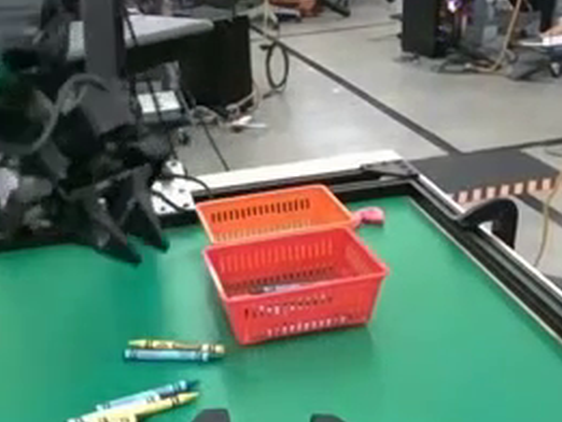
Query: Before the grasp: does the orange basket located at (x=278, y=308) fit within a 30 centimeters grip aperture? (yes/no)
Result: Yes.
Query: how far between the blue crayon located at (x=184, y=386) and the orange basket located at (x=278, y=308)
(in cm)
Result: It's about 11.2 centimeters.
